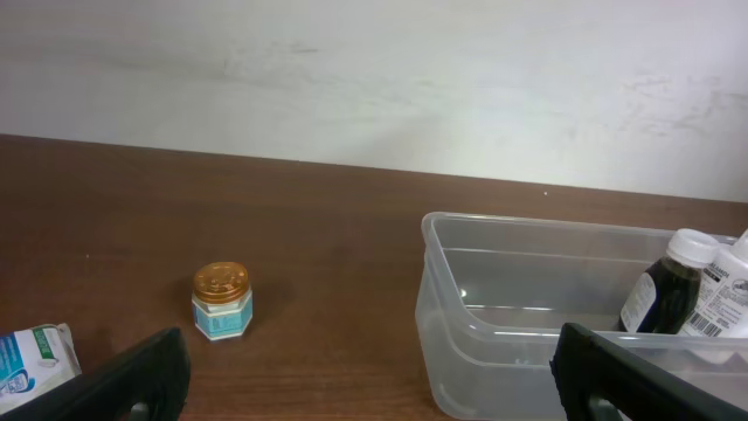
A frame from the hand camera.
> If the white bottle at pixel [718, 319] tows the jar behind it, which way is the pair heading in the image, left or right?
right
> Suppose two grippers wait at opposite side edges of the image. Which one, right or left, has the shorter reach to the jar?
left
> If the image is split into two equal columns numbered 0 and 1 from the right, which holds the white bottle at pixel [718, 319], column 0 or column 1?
column 0
